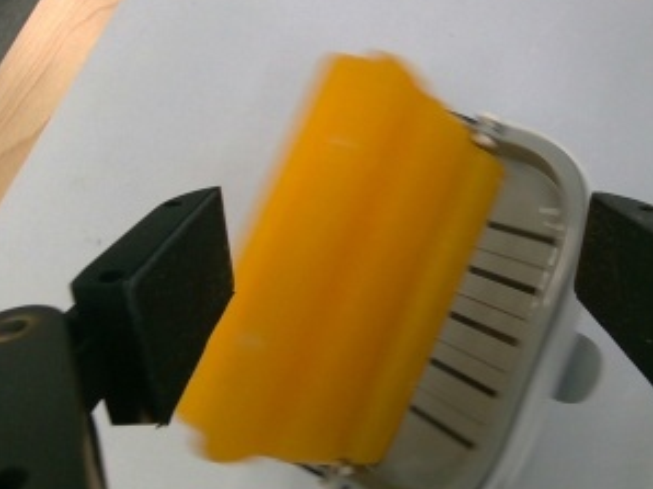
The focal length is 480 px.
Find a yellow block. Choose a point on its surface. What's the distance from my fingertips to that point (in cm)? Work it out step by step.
Where the fingertips would meet: pixel (393, 209), depth ≈ 10.8 cm
Yellow block: pixel (371, 222), depth ≈ 14.0 cm
Ahead = object depth − fingertip depth = 14.0 − 10.8 = 3.2 cm
Right of the fingertips ≈ -0.5 cm
Down from the fingertips ≈ 0.2 cm
Straight-line distance = √(ahead² + right² + down²) = √(3.2² + (-0.5)² + 0.2²) = 3.2 cm
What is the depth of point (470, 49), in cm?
20.8
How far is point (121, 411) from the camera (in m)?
0.074
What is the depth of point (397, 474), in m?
0.150
